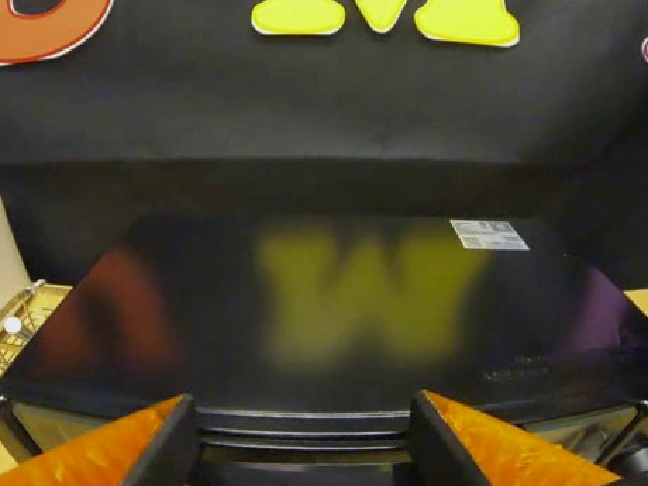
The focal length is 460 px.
Distance between the oven at (x=344, y=345) and pixel (x=303, y=275) please
Use cm. Answer in JSON. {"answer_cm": 6.1}
Distance between pixel (x=469, y=331) and pixel (x=72, y=335) please
Use cm. Answer in JSON. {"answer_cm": 16.9}
Distance between pixel (x=183, y=20) and pixel (x=92, y=364) please
Use cm. Answer in JSON. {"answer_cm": 45.2}
